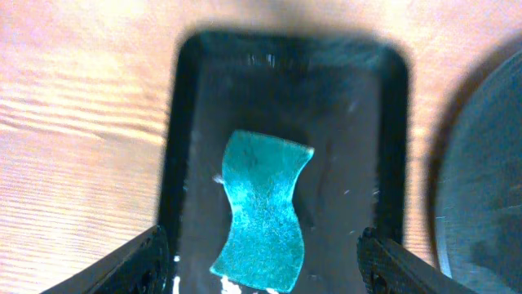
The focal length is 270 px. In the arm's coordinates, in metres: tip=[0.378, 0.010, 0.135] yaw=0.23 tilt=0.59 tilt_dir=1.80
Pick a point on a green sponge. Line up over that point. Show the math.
Green sponge: pixel (262, 256)
Spot straight below the gripper: (261, 210)
Gap right in the image: about 0.001 m
Gap up in the image: about -0.035 m
Image right, in the arm's axes = (cos(yaw), sin(yaw)) = (cos(0.23), sin(0.23)) = (0.974, 0.228)
Image up, in the arm's axes = (-sin(yaw), cos(yaw)) = (-0.228, 0.974)
Move = gap right * image right + gap up * image up = 0.001 * (0.974, 0.228) + (-0.035) * (-0.228, 0.974) = (0.009, -0.034) m
Goal = tip + move = (0.378, 0.010) + (0.009, -0.034) = (0.387, -0.024) m
Length of the move = sqrt(0.009^2 + (-0.034)^2) = 0.035 m
Already lined up (within 0.02 m)? 0.035 >= 0.02, so no
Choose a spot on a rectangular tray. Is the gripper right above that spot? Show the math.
Rectangular tray: pixel (312, 91)
Spot straight below the gripper: (261, 210)
Gap right in the image: about 0.046 m
Gap up in the image: about 0.105 m
Image right, in the arm's axes = (cos(yaw), sin(yaw)) = (cos(0.23), sin(0.23)) = (0.974, 0.228)
Image up, in the arm's axes = (-sin(yaw), cos(yaw)) = (-0.228, 0.974)
Move = gap right * image right + gap up * image up = 0.046 * (0.974, 0.228) + 0.105 * (-0.228, 0.974) = (0.021, 0.113) m
Goal = tip + move = (0.378, 0.010) + (0.021, 0.113) = (0.399, 0.123) m
Length of the move = sqrt(0.021^2 + 0.113^2) = 0.115 m
Lined up (within 0.02 m)? 0.115 >= 0.02, so no
